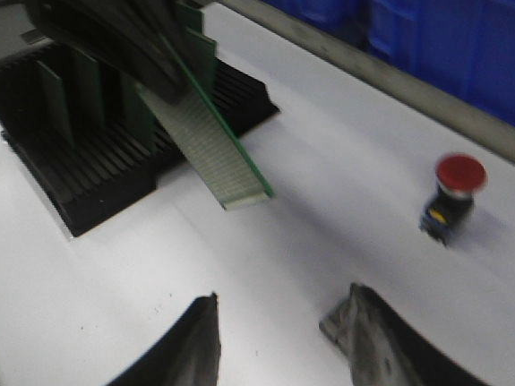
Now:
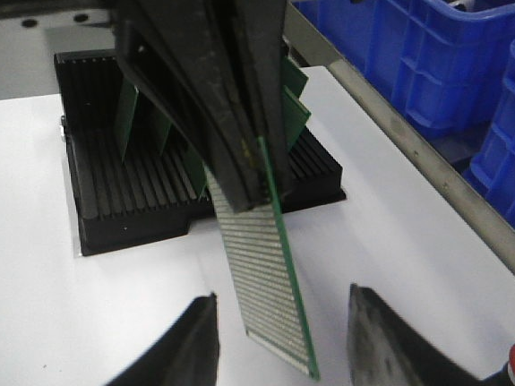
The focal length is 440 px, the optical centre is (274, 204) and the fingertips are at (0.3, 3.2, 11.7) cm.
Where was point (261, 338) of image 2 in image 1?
[234, 200]
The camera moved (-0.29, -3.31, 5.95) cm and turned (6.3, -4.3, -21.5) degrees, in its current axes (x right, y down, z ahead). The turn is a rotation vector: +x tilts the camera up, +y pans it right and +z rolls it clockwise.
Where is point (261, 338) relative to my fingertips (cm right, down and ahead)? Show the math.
Same point in image 1: (234, 200)
Lens distortion: small
Without the rotation = (234, 200) rotated by (-6.3, 4.3, 21.5) degrees = (262, 239)
Disparity in y = 239 − 338 = -99 px
Pixels from centre = 239 − 204 = 35 px
Depth = (focal length × move down − pixels from centre × move ahead) ÷ disparity = (440 × (-3.31) − 35 × 5.95) ÷ (-99) = (-1456.4 − 208.25) ÷ (-99) = -1664.65 ÷ (-99) = 16.8 cm
Right of the camera = (x − centre x) × depth ÷ focal length = (261 − 274) × 16.8 ÷ 440 = -0.5 cm
Down from the camera = (y − centre y) × depth ÷ focal length = (338 − 204) × 16.8 ÷ 440 = 5.1 cm
From the fingertips = (right, down, depth) − fingertips = (-0.5, 5.1, 16.8) − (0.3, 3.2, 11.7) = (-0.8, 1.9, 5.1) cm
If I closed now, would that point be between the fingertips? no
